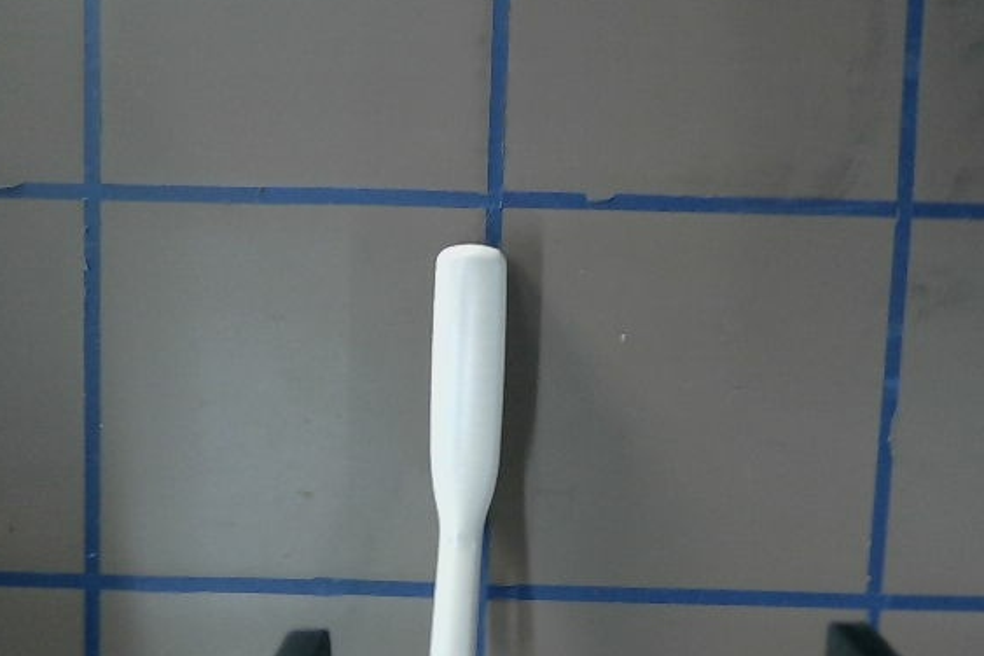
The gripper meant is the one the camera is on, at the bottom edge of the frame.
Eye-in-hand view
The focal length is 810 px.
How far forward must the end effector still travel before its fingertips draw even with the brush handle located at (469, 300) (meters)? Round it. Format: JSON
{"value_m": 0.28}
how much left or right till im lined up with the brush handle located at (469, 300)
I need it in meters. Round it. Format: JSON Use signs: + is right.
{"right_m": -0.04}
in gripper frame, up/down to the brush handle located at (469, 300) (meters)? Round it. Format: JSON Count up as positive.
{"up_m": 0.06}
